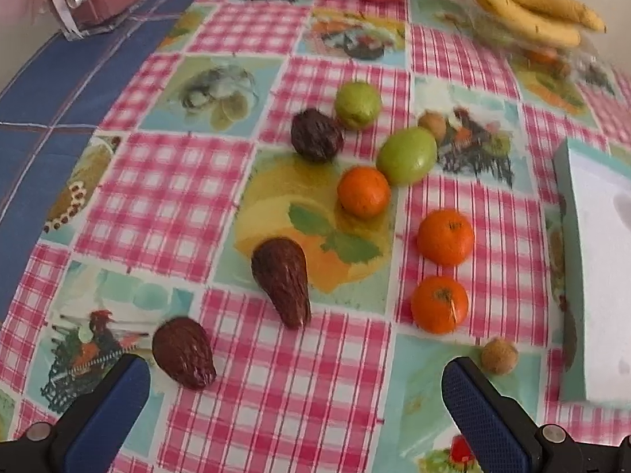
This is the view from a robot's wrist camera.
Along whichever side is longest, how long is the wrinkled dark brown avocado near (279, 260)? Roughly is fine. 5 cm
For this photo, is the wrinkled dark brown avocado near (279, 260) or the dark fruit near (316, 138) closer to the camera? the wrinkled dark brown avocado
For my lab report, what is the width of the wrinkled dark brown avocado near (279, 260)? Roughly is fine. 3 cm
